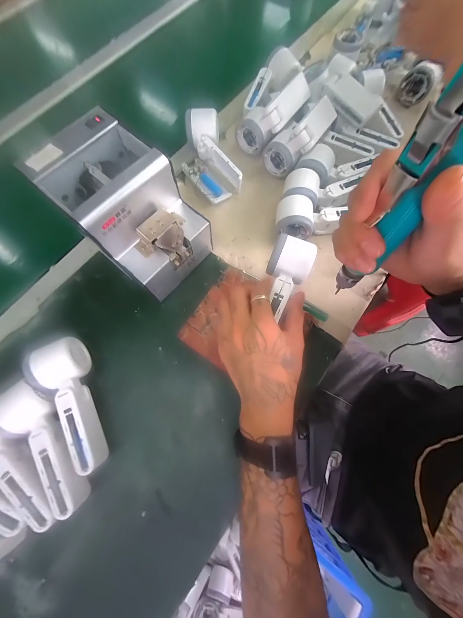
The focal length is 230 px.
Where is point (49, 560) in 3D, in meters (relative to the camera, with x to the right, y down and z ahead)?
(-0.206, 0.285, 0.259)

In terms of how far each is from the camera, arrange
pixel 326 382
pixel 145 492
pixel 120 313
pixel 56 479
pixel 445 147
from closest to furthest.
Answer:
1. pixel 445 147
2. pixel 56 479
3. pixel 145 492
4. pixel 120 313
5. pixel 326 382

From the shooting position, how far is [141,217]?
0.956 feet

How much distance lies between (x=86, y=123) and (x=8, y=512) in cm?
44.6

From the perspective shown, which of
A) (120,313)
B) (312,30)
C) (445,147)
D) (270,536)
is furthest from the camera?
(312,30)

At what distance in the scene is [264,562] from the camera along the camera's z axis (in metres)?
0.204

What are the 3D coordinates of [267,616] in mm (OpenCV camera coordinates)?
(30, 257, 191)

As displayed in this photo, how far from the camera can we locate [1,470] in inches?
10.13

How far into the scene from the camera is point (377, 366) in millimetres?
456

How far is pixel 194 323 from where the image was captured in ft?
1.028

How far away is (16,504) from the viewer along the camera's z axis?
9.90 inches

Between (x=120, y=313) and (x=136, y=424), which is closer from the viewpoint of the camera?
(x=136, y=424)

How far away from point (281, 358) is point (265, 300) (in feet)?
0.204

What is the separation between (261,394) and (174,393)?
0.481ft

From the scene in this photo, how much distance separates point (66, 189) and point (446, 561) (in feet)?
1.728

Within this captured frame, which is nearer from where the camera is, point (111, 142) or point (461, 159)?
point (461, 159)

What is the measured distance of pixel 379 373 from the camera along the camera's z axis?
44.0 centimetres

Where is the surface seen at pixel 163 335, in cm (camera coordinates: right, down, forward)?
(-10.4, 4.0, 34.8)

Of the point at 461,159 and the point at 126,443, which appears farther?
the point at 126,443

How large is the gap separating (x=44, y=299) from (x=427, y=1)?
2.083ft

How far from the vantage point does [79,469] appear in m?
0.265

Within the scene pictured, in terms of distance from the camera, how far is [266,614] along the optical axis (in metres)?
0.192

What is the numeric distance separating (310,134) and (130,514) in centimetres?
59.0
